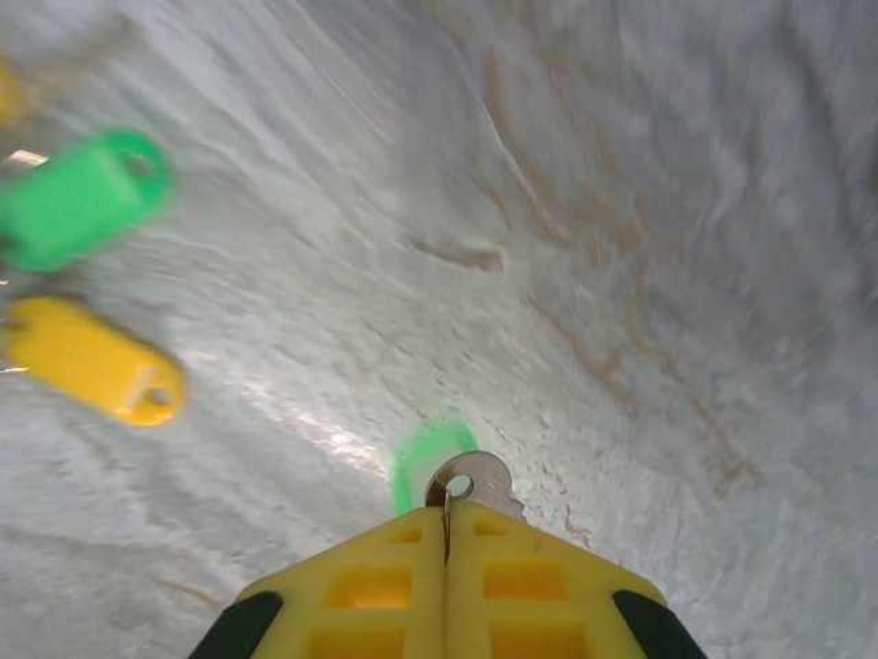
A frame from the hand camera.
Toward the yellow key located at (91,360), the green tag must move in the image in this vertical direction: up.
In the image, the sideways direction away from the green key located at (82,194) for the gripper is right.
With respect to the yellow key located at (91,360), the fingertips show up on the right side of the frame.
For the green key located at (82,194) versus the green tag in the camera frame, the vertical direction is up.
